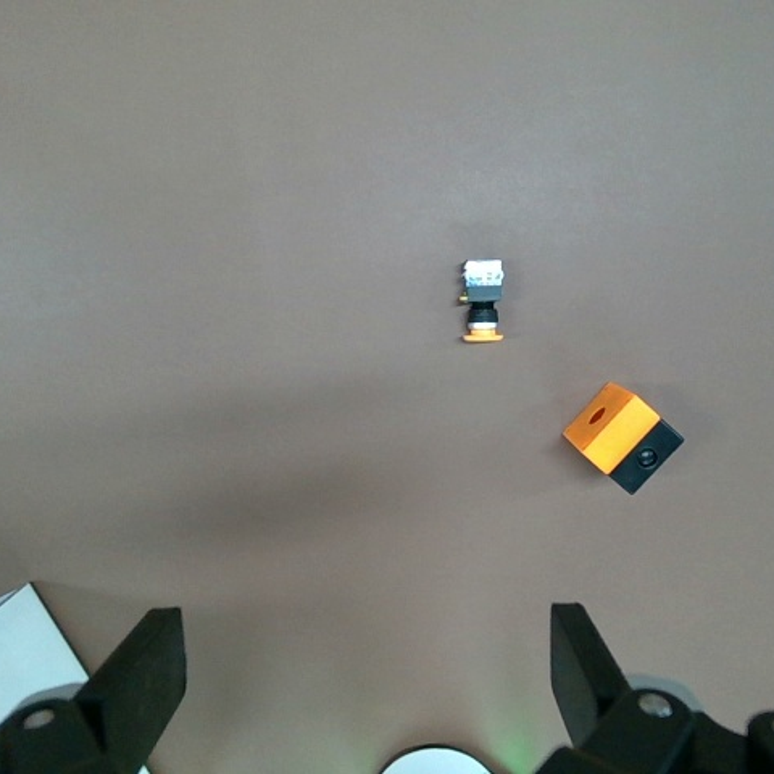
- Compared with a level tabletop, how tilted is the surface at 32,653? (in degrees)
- Approx. 88 deg
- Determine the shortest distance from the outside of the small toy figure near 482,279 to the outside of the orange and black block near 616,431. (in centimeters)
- Approx. 10.8 cm
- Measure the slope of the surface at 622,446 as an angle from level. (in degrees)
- Approx. 1 deg
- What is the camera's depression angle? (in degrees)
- Approx. 80 deg
